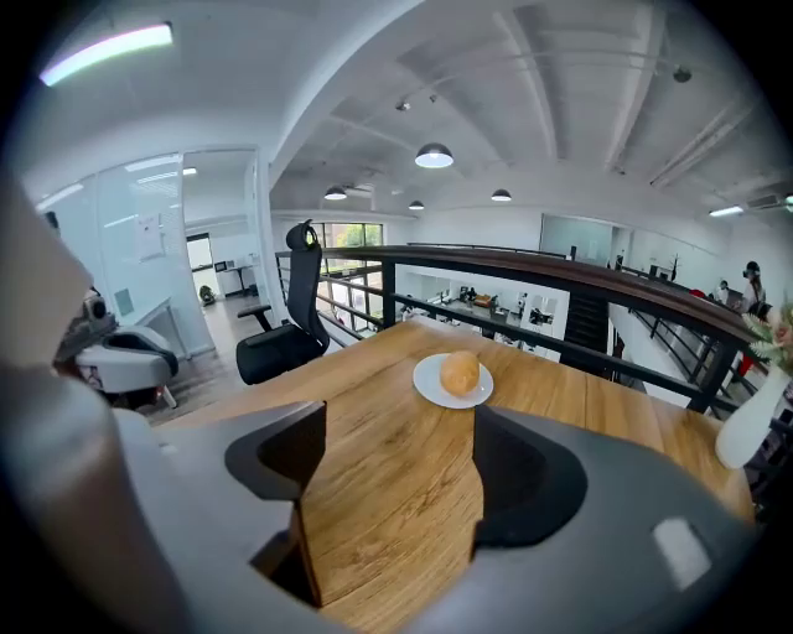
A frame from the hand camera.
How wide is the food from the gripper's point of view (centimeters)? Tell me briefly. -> The true width of the food is 6.7 cm.
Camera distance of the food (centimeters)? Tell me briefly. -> The range from the camera to the food is 30.4 cm.
